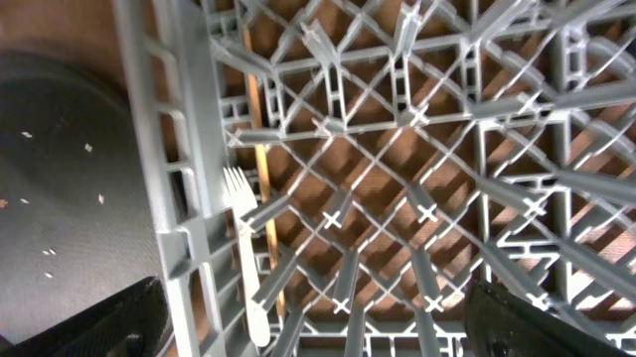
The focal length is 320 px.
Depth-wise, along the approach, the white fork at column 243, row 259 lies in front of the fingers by 5.6 in.
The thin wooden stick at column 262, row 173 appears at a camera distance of 10.1 in.
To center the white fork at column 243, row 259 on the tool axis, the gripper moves 2.4 in left and 3.9 in down.
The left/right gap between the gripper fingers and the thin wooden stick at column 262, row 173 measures 1.7 in left.
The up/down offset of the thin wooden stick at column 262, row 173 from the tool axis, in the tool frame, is 1.2 in down.
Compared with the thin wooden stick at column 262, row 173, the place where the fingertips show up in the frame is lower.
